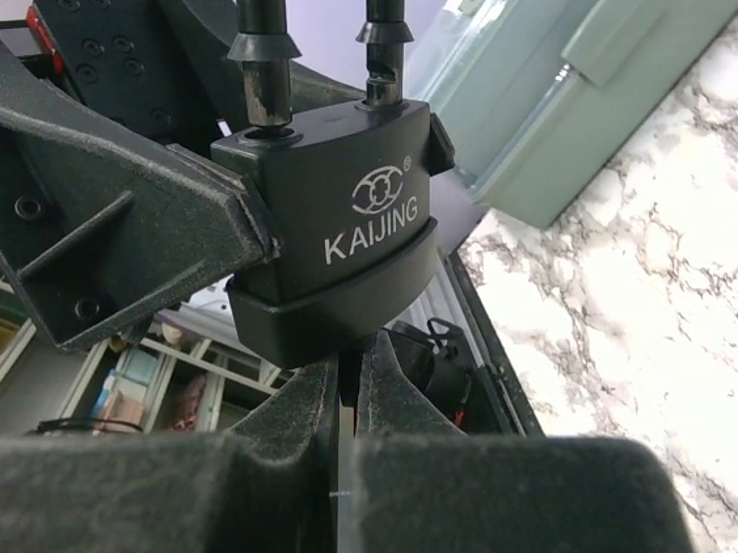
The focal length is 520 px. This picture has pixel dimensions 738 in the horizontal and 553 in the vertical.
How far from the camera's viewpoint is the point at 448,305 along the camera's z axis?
73.9 cm

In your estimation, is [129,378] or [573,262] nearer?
[573,262]

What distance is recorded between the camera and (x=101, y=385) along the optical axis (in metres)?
2.452

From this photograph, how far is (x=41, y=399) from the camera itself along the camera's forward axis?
7.405ft

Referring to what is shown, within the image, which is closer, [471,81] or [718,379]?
[718,379]

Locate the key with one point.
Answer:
[346,450]

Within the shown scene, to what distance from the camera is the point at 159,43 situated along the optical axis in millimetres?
175

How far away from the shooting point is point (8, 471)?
0.033 m

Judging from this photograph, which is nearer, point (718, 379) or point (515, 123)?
point (718, 379)

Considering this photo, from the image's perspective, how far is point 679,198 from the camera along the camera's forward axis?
0.462 metres

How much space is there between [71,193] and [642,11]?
52.2 centimetres

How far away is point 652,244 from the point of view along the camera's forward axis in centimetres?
46.8

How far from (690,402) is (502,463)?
16.62 inches

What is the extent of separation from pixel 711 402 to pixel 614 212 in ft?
0.753

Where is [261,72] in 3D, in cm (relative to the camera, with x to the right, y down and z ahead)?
(-1.9, -3.5, 8.9)

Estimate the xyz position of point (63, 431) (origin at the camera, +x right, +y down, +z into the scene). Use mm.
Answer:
(-1241, 631, 2098)

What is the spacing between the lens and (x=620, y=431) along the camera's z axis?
415mm

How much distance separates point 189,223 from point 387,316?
0.048 m
